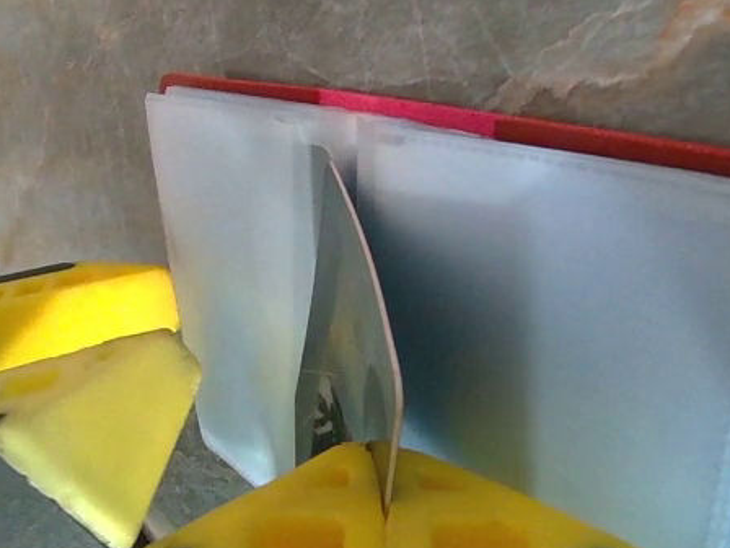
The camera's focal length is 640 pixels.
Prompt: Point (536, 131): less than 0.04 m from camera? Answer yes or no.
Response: no

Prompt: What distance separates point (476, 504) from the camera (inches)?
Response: about 2.9 in

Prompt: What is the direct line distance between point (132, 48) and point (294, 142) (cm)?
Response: about 10.3 cm

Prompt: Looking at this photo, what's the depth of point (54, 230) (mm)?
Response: about 318 mm

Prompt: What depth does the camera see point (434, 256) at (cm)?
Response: about 9.0 cm

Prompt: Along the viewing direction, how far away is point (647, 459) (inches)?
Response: about 2.7 in

